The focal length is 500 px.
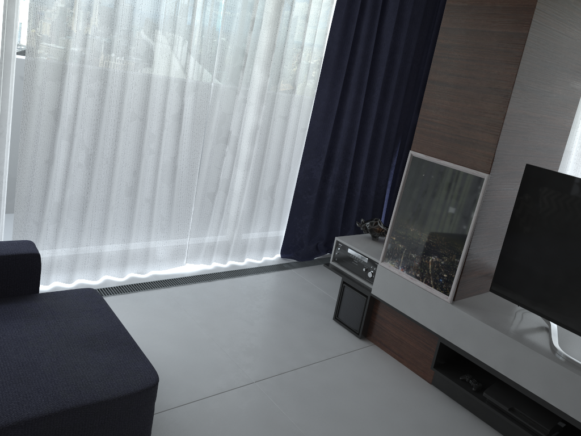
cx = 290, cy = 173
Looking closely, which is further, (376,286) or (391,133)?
(391,133)

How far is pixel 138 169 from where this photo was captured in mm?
3112

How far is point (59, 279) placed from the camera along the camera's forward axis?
3057 mm

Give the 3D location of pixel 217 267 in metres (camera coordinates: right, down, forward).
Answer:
(-0.54, 0.70, 3.73)

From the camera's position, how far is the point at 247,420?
2.22 m

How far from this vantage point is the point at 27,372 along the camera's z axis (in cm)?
179

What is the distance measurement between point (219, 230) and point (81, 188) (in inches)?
41.5

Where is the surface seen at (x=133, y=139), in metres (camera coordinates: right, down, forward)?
(-0.96, -0.20, 3.08)

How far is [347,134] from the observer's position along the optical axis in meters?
4.21

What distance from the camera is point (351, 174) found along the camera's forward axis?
442cm

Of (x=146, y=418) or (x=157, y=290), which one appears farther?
(x=157, y=290)

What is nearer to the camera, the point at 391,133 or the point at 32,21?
the point at 32,21

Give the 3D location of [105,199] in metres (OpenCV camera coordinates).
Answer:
(-1.13, 0.16, 3.06)

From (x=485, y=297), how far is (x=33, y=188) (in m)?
2.60

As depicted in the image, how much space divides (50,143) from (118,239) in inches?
30.8

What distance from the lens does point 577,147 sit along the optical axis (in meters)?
3.57

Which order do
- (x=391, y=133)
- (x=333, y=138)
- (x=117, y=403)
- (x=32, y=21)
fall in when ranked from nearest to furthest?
(x=117, y=403), (x=32, y=21), (x=333, y=138), (x=391, y=133)

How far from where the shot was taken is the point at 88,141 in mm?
2909

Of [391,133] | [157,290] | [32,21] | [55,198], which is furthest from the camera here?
[391,133]

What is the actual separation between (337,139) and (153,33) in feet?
5.85

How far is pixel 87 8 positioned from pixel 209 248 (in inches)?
71.2

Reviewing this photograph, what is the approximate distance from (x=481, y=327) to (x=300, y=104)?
6.74ft

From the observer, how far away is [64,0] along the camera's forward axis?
2.62m
